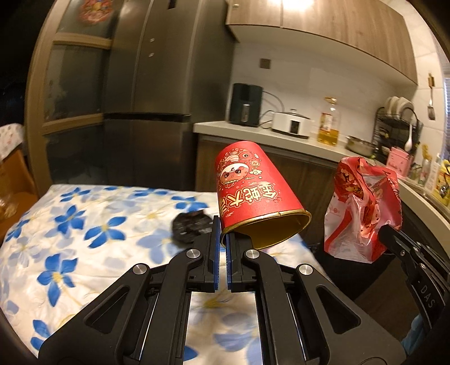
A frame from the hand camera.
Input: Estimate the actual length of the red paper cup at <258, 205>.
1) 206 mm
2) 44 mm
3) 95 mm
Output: 3
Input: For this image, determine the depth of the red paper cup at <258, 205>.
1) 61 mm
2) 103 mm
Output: 2
